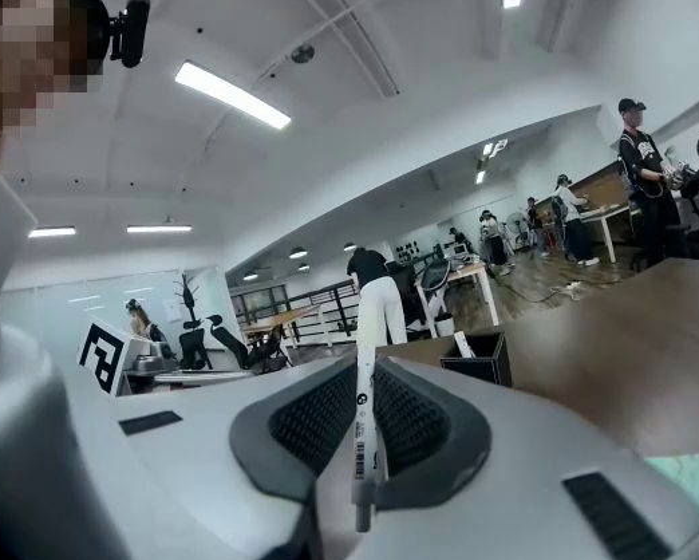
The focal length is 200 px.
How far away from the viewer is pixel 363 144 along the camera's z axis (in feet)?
8.400

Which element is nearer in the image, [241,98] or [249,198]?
[241,98]

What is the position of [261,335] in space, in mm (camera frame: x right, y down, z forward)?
(-1279, 823, 2849)

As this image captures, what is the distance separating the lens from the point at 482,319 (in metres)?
2.209

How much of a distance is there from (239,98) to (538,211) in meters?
6.038

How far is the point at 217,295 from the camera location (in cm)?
460.1

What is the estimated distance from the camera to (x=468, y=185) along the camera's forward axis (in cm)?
442.8

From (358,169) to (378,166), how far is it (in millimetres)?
317

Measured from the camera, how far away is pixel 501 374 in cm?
24.1

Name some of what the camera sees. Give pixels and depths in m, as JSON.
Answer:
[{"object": "pen holder", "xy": [476, 359], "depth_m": 0.254}]

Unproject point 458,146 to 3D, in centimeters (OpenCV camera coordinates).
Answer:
(135.0, -164.7, 197.5)

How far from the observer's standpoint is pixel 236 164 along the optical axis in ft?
10.301

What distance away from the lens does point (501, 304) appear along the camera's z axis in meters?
2.354

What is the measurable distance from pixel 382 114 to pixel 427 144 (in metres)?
0.861

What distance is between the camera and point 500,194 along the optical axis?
160.54 inches

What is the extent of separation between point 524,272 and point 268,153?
5457 mm

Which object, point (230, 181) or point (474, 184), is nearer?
point (230, 181)

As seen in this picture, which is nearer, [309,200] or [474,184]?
[309,200]
